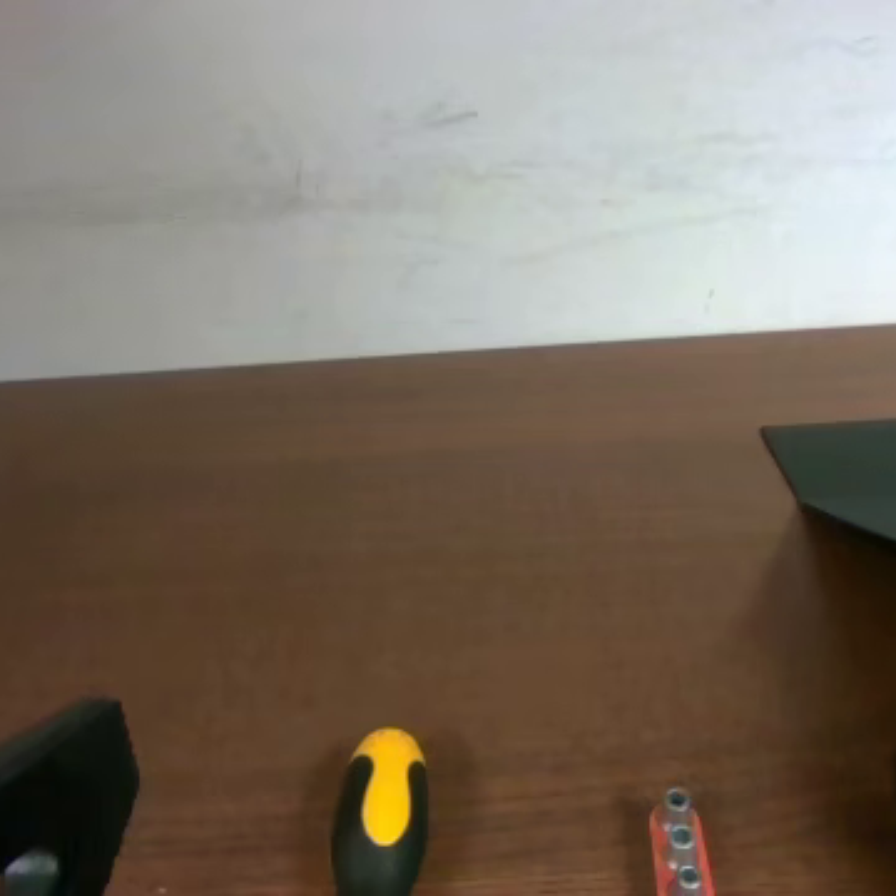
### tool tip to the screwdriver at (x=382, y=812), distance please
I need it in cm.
The screwdriver at (x=382, y=812) is 17.4 cm away.

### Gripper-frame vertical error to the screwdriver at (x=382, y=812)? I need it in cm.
Move the gripper 13.5 cm down.

